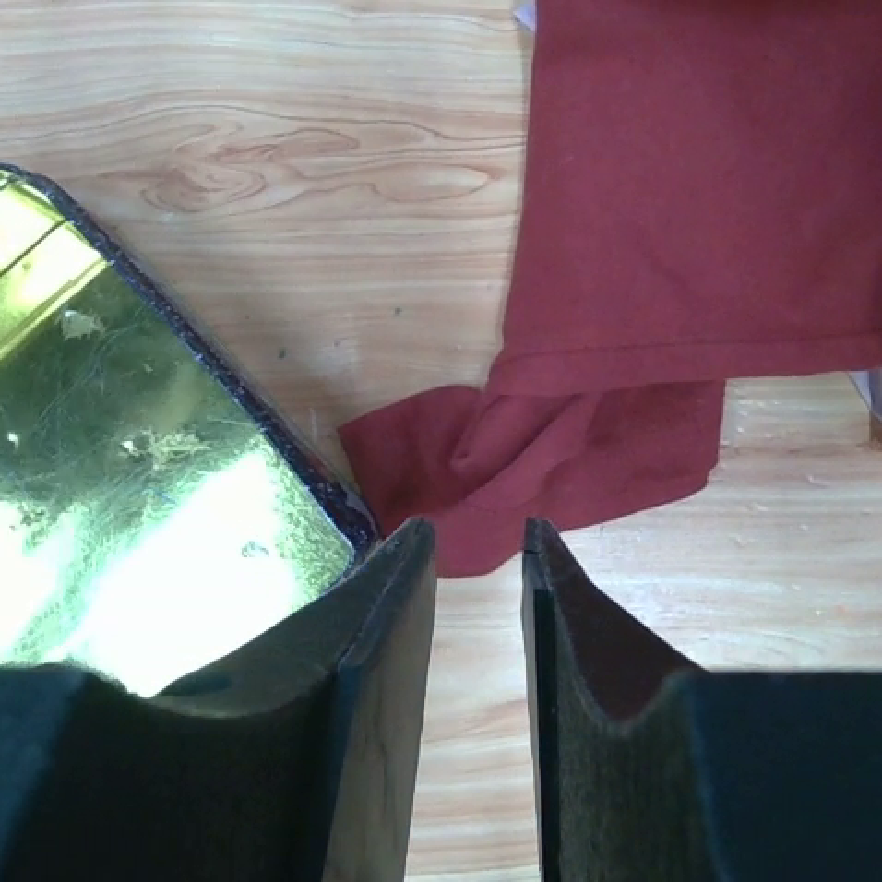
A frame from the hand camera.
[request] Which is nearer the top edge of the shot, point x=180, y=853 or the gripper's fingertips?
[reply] the gripper's fingertips
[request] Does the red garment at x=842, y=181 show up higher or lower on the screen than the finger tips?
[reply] higher
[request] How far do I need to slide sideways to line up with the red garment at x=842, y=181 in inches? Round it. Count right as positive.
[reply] +4
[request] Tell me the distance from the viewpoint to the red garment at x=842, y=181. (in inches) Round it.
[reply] 9
